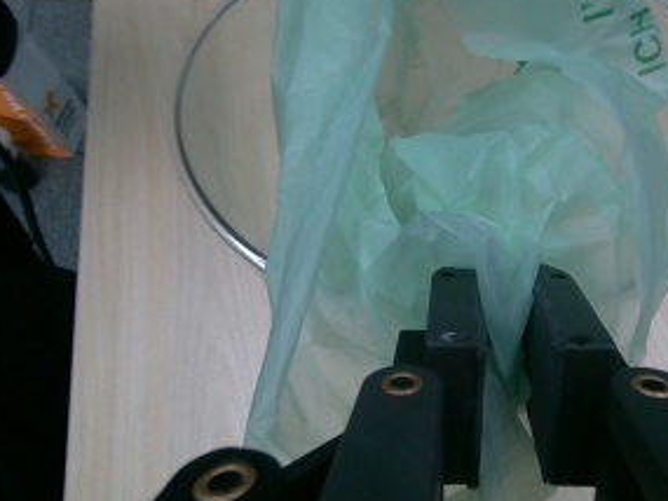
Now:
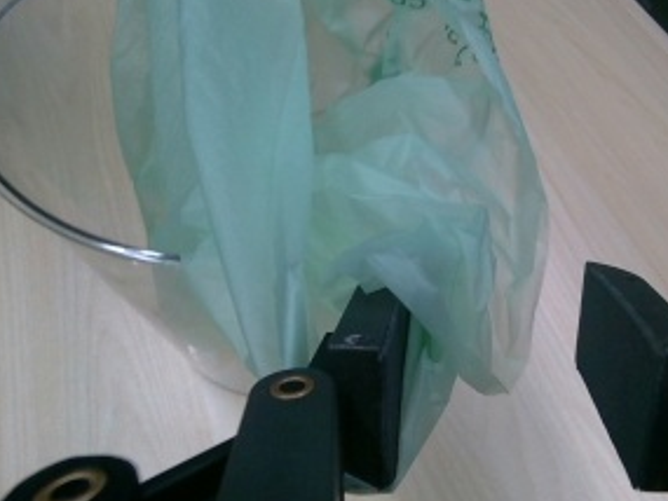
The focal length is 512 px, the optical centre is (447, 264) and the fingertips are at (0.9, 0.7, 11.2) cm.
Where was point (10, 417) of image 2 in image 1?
[122, 430]
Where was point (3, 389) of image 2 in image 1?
[118, 400]
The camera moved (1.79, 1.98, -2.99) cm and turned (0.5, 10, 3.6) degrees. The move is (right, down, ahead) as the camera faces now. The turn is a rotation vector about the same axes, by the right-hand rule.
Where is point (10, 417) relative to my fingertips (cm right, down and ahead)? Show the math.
Same point in image 1: (122, 430)
Lens distortion: small
Corrected for the turn = (122, 430) rotated by (-0.5, -10, -3.6) degrees = (-8, 485)
Shift in y = 485 - 417 = 68 px
Pixels from centre = 485 - 264 = 221 px
Depth = (focal length * move down - pixels from centre * move ahead) / shift = (512 * 1.98 - 221 * (-2.99)) / 68 = (1013.76 - (-660.79)) / 68 = 1674.55 / 68 = 24.6 cm
Right of the camera ≈ -21.2 cm
Down from the camera ≈ 7.5 cm
From the fingertips = (right, down, depth) - fingertips = (-21.2, 7.5, 24.6) - (0.9, 0.7, 11.2) = (-22.1, 6.8, 13.4) cm
Between the fingers? no
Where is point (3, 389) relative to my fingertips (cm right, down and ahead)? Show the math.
Same point in image 1: (118, 400)
Lens distortion: small
Corrected for the turn = (118, 400) rotated by (-0.5, -10, -3.6) degrees = (-16, 451)
Shift in y = 451 - 389 = 62 px
Pixels from centre = 451 - 264 = 187 px
Depth = (focal length * move down - pixels from centre * move ahead) / shift = (512 * 1.98 - 187 * (-2.99)) / 62 = (1013.76 - (-559.13)) / 62 = 1572.89 / 62 = 25.4 cm
Right of the camera ≈ -22.3 cm
Down from the camera ≈ 6.3 cm
From the fingertips = (right, down, depth) - fingertips = (-22.3, 6.3, 25.4) - (0.9, 0.7, 11.2) = (-23.2, 5.6, 14.2) cm
Between the fingers? no
